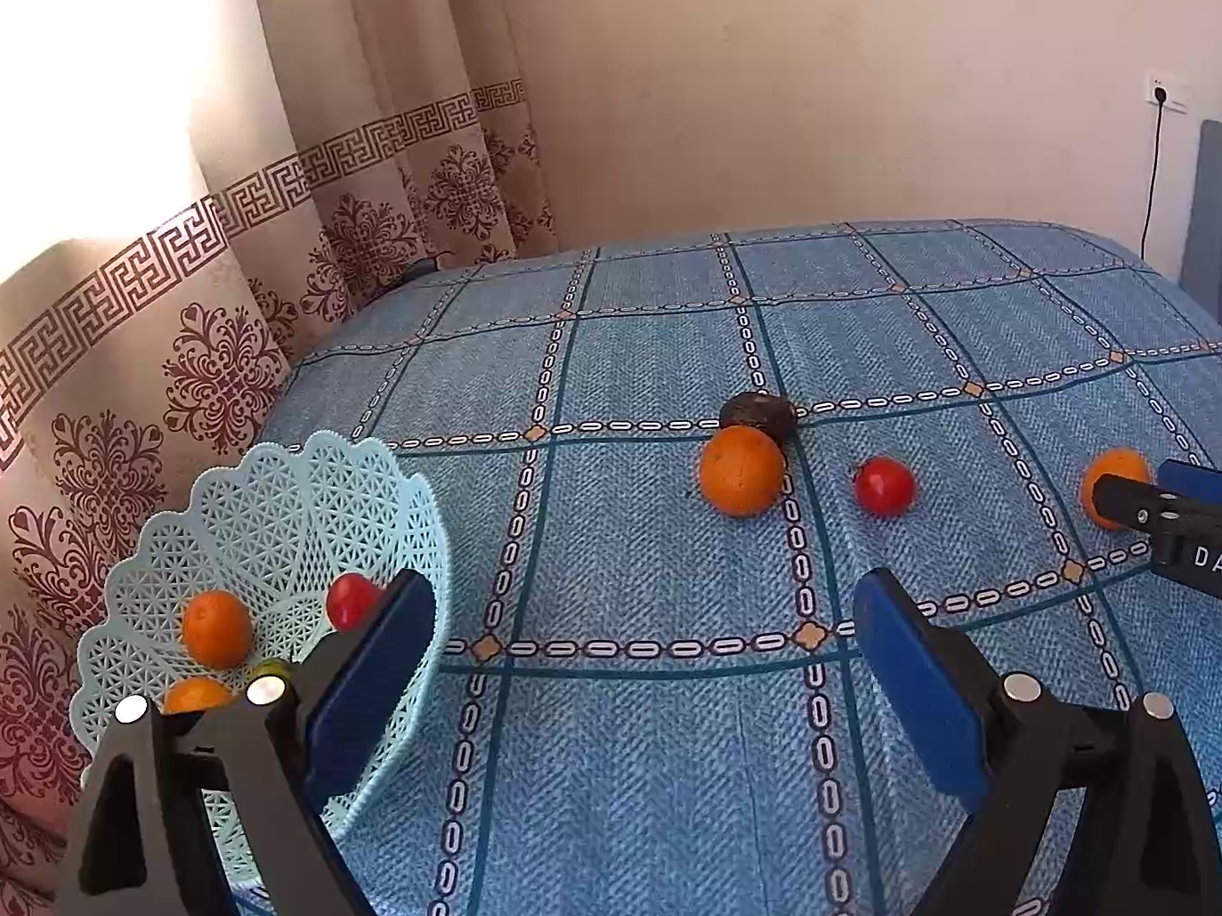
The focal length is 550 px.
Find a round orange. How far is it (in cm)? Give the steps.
Location: (741, 466)
Opposite edges: (728, 515), (755, 428)
Apparent span = √((755 − 728)² + (515 − 428)²) = 91 px
Actual span ≈ 3.8 cm
Depth = focal length × actual span ÷ apparent span = 550 × 3.8 ÷ 91 = 23.0 cm
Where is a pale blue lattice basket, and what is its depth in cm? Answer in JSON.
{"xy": [267, 530], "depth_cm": 23.2}
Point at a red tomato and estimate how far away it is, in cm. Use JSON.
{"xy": [351, 595], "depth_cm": 19.5}
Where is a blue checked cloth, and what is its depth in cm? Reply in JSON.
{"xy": [662, 779], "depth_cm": 15.4}
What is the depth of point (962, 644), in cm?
7.7
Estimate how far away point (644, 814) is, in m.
0.145
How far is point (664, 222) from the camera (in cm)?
107.7
